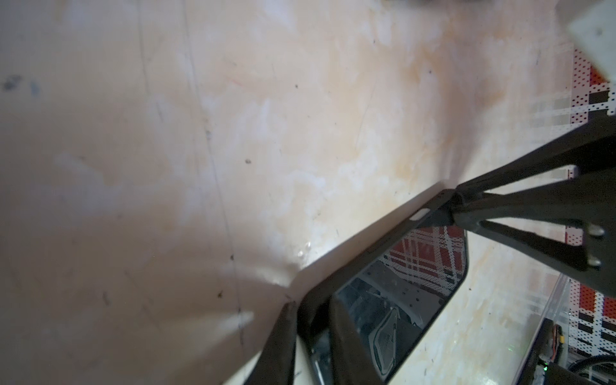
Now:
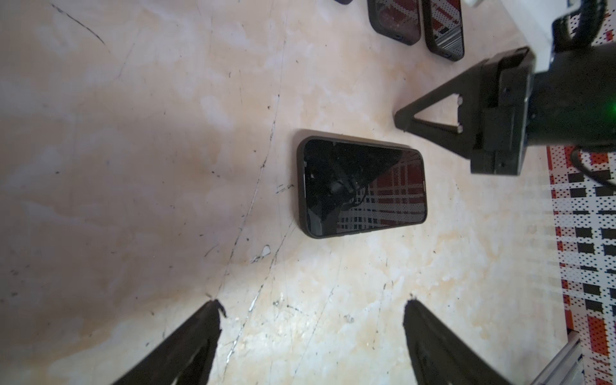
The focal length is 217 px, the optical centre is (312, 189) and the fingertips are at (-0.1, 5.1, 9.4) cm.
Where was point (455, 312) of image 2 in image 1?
[487, 328]
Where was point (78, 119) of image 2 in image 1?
out of view
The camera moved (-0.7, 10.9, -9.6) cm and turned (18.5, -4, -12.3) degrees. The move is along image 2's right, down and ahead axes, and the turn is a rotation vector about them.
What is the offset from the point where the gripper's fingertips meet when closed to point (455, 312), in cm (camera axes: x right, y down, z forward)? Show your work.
Match in image 1: (487, 328)
Lens distortion: small
With the camera's turn undone = (487, 328) rotated by (-18.5, 4, 12.3) degrees = (533, 539)
Shift in y = 539 - 312 = 227 px
Pixels from centre = 539 - 189 = 350 px
Depth = (focal length * move down - pixels from centre * move ahead) / shift = (217 * 10.9 - 350 * (-9.6)) / 227 = (2365.3 - (-3360)) / 227 = 5725.3 / 227 = 25.2 cm
Right of the camera ≈ 16.7 cm
Down from the camera ≈ 13.4 cm
Offset = (right, down, depth) - fingertips = (16.7, 13.4, 25.2) - (-0.1, 5.1, 9.4) = (16.8, 8.3, 15.8) cm
Would the fingertips close on that exact spot? no
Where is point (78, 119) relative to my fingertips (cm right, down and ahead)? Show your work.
Match in image 1: out of view, so can't triangulate
Depth ≈ 11.2 cm
Right of the camera ≈ -12.2 cm
Down from the camera ≈ -3.4 cm
Offset = (right, down, depth) - fingertips = (-12.2, -3.4, 11.2) - (-0.1, 5.1, 9.4) = (-12.1, -8.5, 1.8) cm
Would the fingertips close on that exact spot? no
